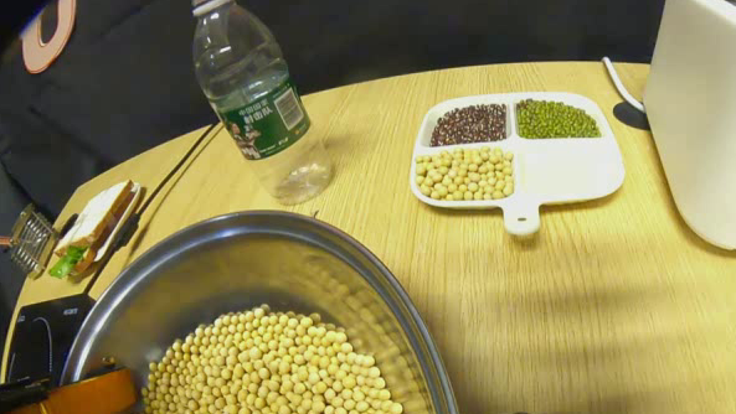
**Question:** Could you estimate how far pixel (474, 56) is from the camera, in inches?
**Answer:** The camera is 21.1 inches from pixel (474, 56).

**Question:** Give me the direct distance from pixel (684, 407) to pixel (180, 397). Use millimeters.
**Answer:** The distance is about 321 millimeters.

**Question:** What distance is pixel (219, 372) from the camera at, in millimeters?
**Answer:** Pixel (219, 372) sits about 236 millimeters away.

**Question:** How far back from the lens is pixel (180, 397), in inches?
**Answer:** 9.2 inches, roughly.

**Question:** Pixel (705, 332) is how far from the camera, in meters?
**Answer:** The camera is 0.148 meters from pixel (705, 332).

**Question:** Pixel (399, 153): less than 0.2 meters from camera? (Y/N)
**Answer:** N.

